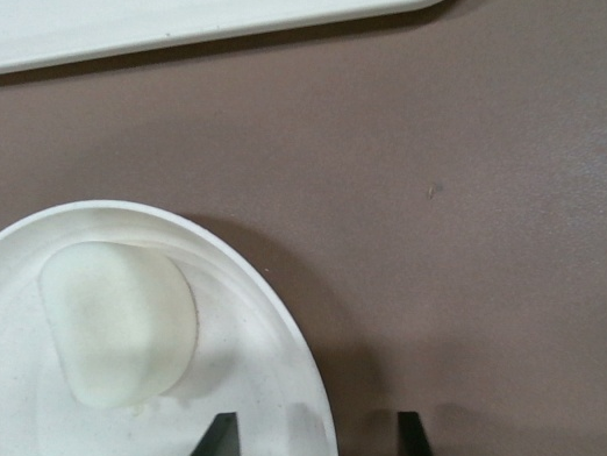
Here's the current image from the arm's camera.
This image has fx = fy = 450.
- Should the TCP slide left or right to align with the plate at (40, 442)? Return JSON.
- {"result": "left"}
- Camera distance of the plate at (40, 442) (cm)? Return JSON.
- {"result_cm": 20.3}
